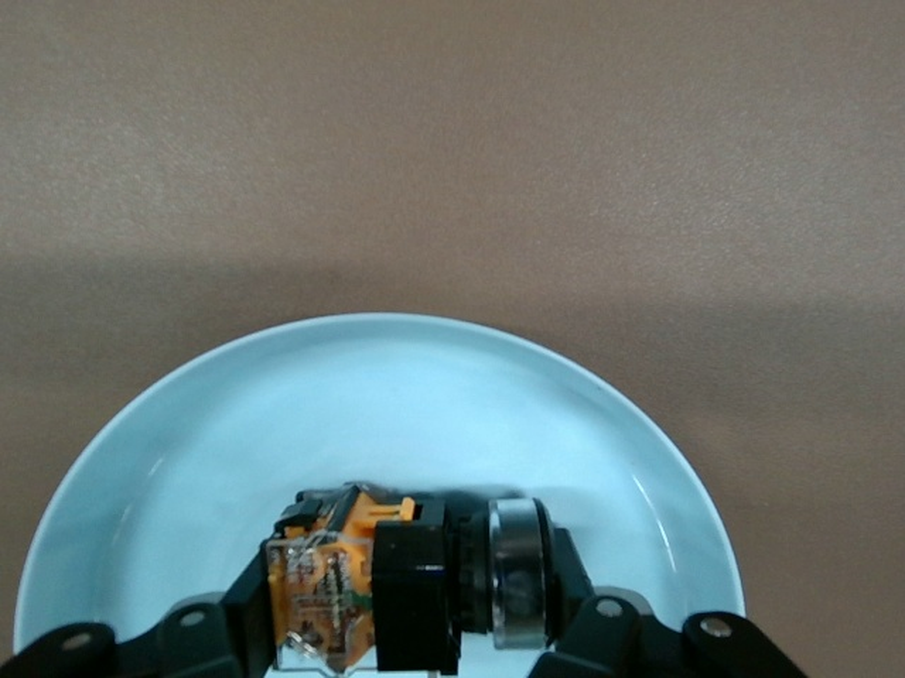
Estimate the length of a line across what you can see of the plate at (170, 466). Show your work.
True size ≈ 15.4 cm
Edge pixels: (60, 486), (689, 465)
Size in pixels = √((689 - 60)² + (486 - 465)²) = 629 px
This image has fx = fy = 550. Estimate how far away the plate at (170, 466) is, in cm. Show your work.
Depth = focal length × true size / size in pixels = 550 × 15.4 / 629 = 13.5 cm
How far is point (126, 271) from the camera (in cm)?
14.5
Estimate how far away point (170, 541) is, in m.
0.153
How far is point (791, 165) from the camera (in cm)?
14.3
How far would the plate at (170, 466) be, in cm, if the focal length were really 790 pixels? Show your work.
Depth = focal length × true size / size in pixels = 790 × 15.4 / 629 = 19.3 cm
